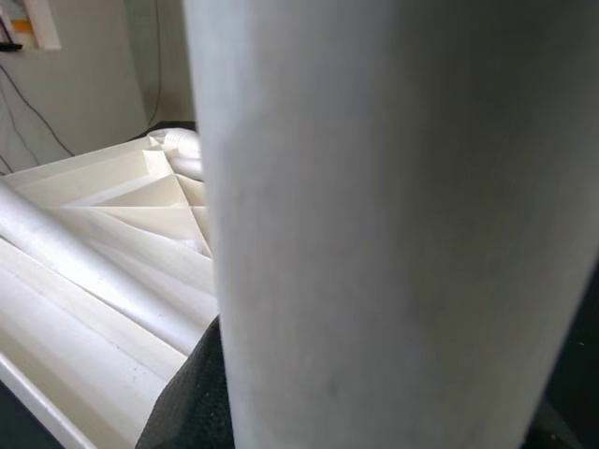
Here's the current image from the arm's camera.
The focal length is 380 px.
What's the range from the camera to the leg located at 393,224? Looking through the camera, the leg located at 393,224 is about 5.2 centimetres away.
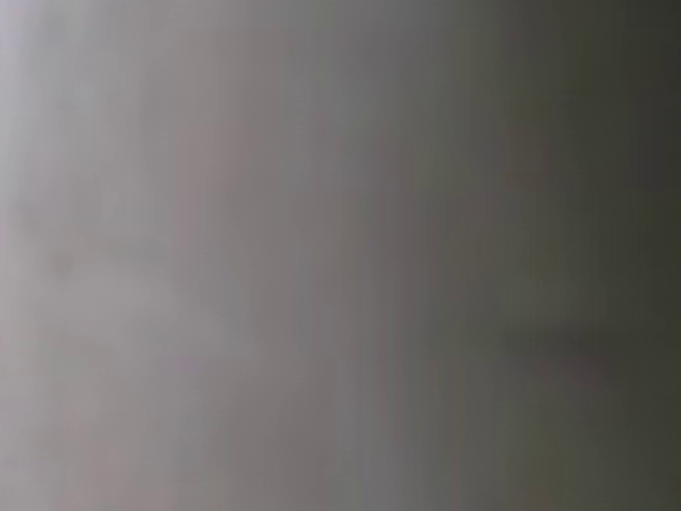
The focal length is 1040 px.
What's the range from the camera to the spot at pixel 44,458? Looking through the camera, the spot at pixel 44,458 is about 6.2 centimetres away.
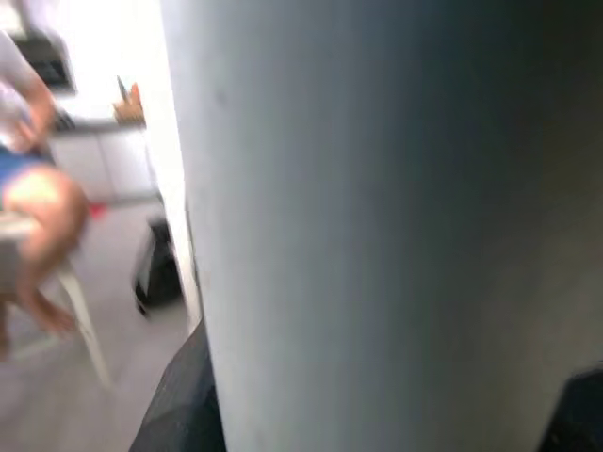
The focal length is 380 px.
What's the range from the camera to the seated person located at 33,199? Looking through the camera, the seated person located at 33,199 is about 87.6 centimetres away.
